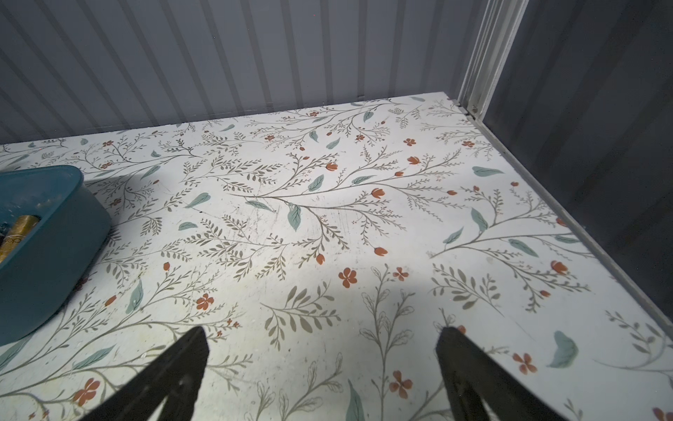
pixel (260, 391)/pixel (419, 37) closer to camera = pixel (260, 391)
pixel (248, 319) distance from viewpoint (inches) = 7.7
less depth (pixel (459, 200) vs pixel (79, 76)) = pixel (459, 200)
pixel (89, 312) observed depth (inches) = 8.3
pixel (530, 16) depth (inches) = 12.3
